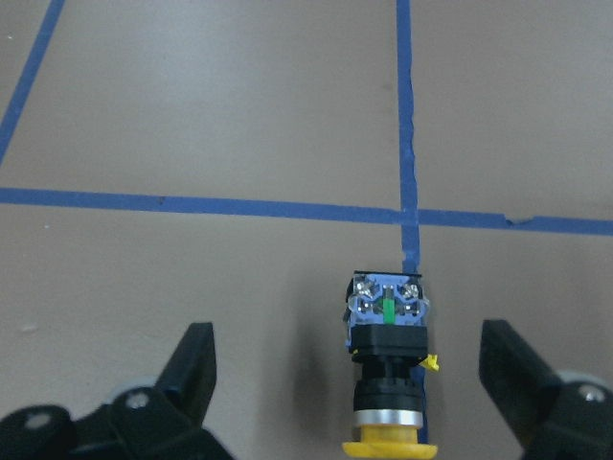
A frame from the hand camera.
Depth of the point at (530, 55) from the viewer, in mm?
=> Around 304 mm.
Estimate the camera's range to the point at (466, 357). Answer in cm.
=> Roughly 22.2 cm from the viewpoint.
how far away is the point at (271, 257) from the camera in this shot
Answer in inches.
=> Around 9.4 in.
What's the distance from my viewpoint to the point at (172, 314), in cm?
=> Roughly 22.5 cm.
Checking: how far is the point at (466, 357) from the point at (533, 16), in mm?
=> roughly 250 mm
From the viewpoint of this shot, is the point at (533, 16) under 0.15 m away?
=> no
